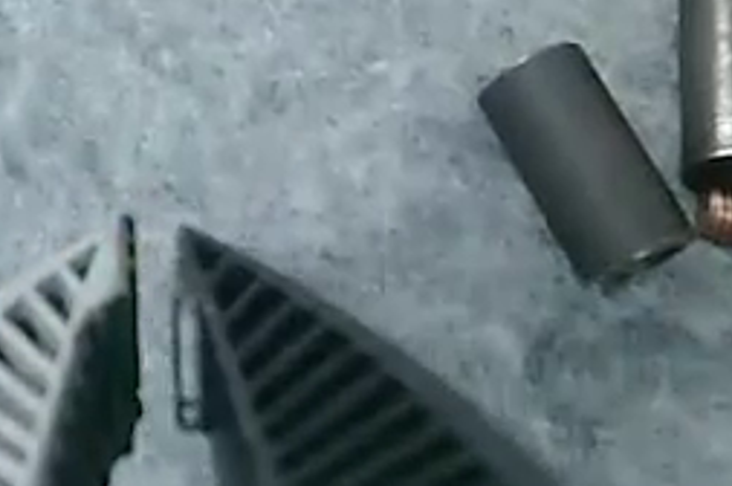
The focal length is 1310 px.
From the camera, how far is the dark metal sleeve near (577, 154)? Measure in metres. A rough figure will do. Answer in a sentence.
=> Measured from the camera, the dark metal sleeve near (577, 154) is 0.18 metres away.
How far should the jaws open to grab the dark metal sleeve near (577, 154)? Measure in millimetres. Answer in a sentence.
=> The dark metal sleeve near (577, 154) is roughly 16 millimetres across.
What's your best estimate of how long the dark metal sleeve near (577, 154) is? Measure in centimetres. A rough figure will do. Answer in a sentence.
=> In the real world, the longest dimension of the dark metal sleeve near (577, 154) is about 3 centimetres.
